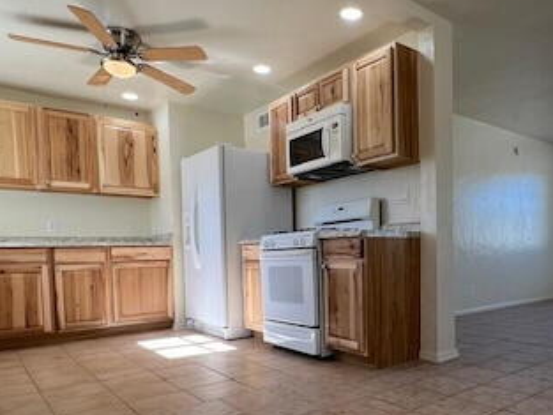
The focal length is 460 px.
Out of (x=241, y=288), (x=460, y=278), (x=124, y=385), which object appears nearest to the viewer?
(x=124, y=385)

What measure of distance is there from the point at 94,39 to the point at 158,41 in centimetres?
48

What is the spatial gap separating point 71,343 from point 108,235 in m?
1.34

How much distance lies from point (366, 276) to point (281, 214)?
188 centimetres

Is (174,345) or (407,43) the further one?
(174,345)

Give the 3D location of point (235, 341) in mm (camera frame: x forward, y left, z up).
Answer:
(4166, 334, -1230)

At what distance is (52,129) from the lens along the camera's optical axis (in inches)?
203

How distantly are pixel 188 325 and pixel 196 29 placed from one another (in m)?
2.92

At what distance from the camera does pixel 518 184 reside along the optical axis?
5.93 meters

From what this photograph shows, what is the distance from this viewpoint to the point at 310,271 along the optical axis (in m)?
3.27

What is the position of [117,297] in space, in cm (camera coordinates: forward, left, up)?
(486, 151, -93)

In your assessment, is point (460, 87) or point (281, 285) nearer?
point (281, 285)

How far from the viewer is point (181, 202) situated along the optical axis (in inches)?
206

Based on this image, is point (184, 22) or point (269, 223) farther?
point (269, 223)

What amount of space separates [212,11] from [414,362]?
2.74m

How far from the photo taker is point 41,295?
15.1ft

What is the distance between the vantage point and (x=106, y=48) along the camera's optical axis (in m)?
3.70

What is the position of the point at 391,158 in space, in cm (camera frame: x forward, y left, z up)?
(315, -81, 33)

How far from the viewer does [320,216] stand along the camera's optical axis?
163 inches

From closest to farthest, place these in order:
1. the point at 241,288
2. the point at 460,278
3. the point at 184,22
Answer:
1. the point at 184,22
2. the point at 241,288
3. the point at 460,278

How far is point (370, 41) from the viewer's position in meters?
3.65

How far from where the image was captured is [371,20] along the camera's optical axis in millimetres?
3345

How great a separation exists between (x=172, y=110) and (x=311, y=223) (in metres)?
2.06
